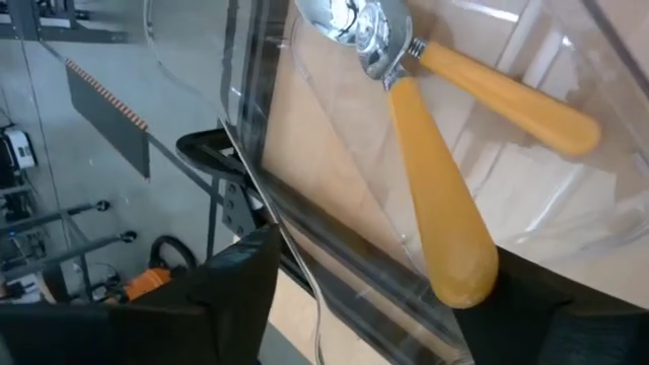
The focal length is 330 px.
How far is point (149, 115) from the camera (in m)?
2.312
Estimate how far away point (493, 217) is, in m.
0.198
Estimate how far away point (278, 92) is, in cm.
27.9
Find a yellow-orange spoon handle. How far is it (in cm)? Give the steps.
Position in the image: (566, 130)
Edges: (423, 50), (595, 146)
Apparent size = √((595 - 423)² + (146 - 50)²) = 197 px
Real size ≈ 9.8 cm
Distance from the camera = focal length × real size / apparent size = 330 × 9.8 / 197 = 16.4 cm
